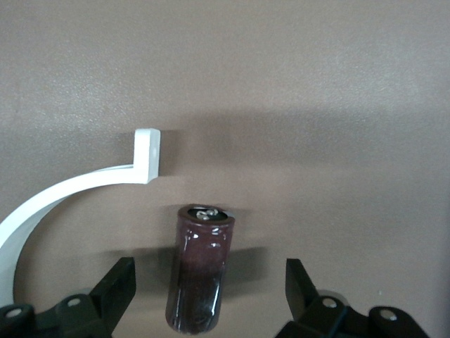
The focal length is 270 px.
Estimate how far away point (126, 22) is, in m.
0.135
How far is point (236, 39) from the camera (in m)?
0.142
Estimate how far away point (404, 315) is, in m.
0.097
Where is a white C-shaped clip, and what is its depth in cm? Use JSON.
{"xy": [19, 224], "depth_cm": 12.3}
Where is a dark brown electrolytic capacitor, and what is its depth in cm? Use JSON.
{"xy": [205, 225], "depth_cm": 13.1}
